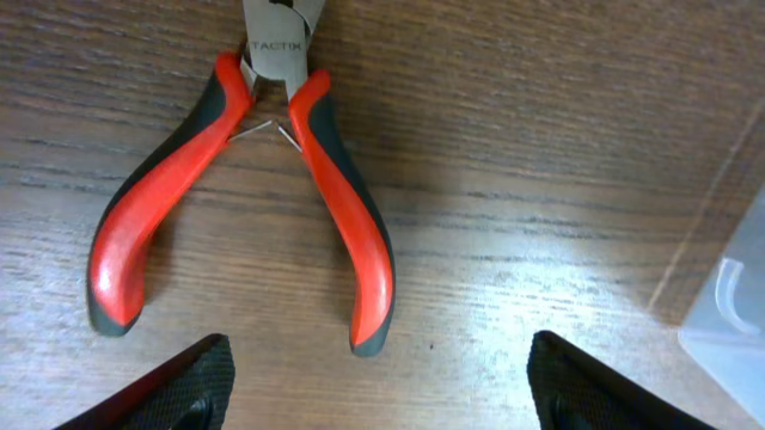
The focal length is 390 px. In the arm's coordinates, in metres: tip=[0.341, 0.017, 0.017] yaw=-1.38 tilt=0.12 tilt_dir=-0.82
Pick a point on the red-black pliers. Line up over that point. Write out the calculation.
Red-black pliers: pixel (282, 22)
Going straight down, the gripper lands at: (375, 315)
Offset right in the picture ≈ -0.020 m
Offset up in the picture ≈ 0.074 m
Picture right, in the arm's axes = (cos(yaw), sin(yaw)) = (cos(-1.38), sin(-1.38)) = (0.190, -0.982)
Picture up, in the arm's axes = (-sin(yaw), cos(yaw)) = (0.982, 0.190)
Move = offset right × picture right + offset up × picture up = -0.020 × (0.190, -0.982) + 0.074 × (0.982, 0.190) = (0.069, 0.034) m
New position = tip + move = (0.341, 0.017) + (0.069, 0.034) = (0.410, 0.051) m
Length of the move = √(0.069² + 0.034²) = 0.077 m
Lined up before the move (within 0.02 m)? 0.077 ≥ 0.02, so no
